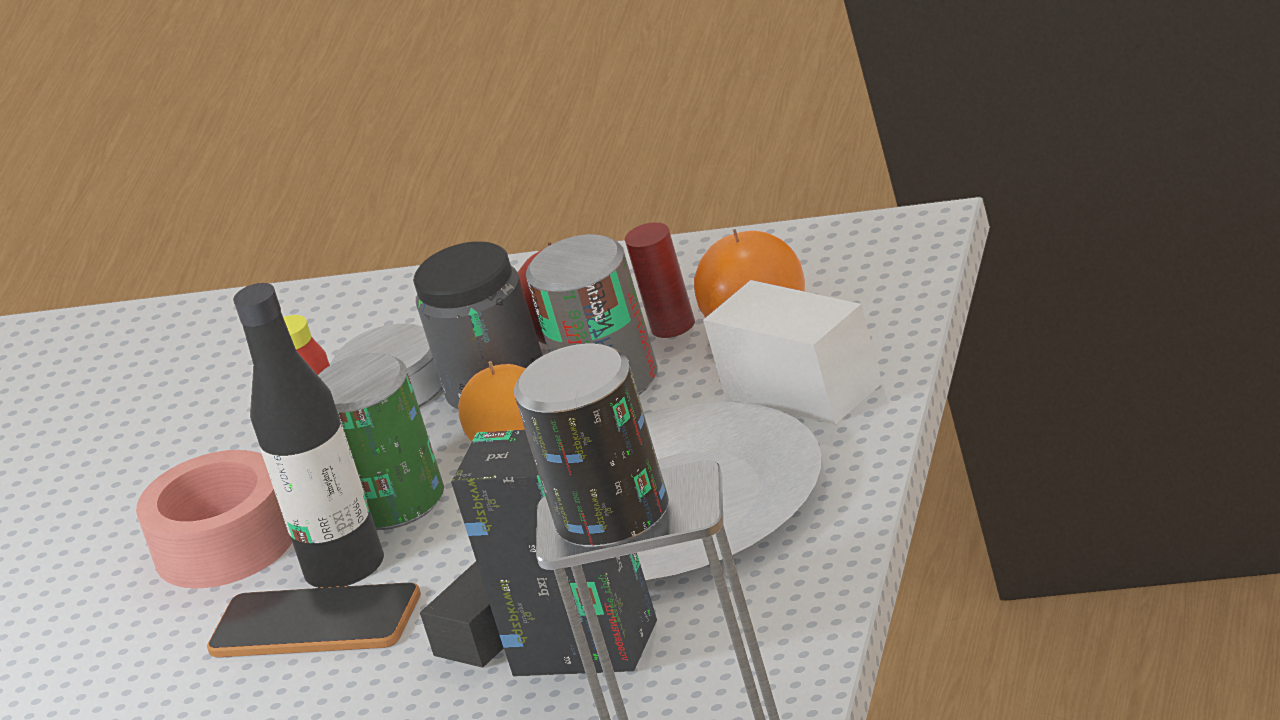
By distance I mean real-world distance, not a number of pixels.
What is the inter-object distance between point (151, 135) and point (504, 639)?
109.09 inches

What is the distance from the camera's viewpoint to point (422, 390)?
406.9cm

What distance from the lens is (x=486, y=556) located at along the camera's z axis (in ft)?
12.074

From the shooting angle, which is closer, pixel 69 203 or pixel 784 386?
pixel 784 386

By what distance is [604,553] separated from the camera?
3.414m

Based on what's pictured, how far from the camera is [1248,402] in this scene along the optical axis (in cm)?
495.5

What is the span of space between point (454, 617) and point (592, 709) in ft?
0.431

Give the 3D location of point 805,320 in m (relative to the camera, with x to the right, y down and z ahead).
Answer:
(0.119, -0.028, 3.906)

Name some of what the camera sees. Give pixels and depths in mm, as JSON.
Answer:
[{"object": "can", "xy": [386, 437], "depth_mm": 3898}, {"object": "bottle", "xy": [306, 451], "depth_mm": 3830}]

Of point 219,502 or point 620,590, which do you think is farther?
point 219,502

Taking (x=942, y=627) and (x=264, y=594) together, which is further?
(x=942, y=627)

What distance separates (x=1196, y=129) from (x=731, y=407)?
1.000m

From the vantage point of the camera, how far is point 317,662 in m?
3.811

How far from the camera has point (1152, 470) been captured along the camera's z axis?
501.5cm

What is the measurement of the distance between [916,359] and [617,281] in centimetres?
22.5

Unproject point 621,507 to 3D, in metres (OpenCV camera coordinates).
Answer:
(-0.012, 0.092, 3.396)

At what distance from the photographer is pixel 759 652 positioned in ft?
11.608

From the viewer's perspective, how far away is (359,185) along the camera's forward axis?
616.9 cm
